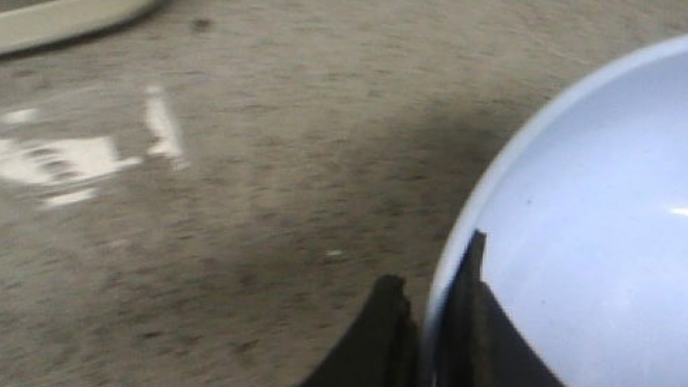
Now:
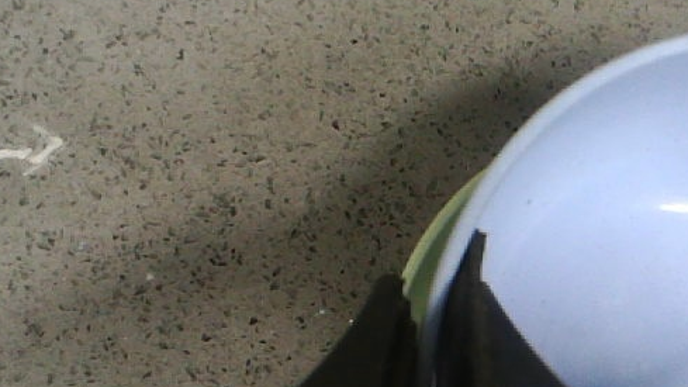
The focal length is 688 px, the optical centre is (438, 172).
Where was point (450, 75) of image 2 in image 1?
hidden
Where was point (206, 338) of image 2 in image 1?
hidden
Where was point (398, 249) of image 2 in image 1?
hidden
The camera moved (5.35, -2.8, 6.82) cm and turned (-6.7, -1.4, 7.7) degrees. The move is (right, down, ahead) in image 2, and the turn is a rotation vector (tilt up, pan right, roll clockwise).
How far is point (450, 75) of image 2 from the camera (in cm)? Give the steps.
Same point in image 1: hidden, so can't triangulate
Depth ≈ 23.3 cm
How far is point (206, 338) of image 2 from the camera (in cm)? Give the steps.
Same point in image 1: hidden, so can't triangulate
Depth ≈ 20.3 cm
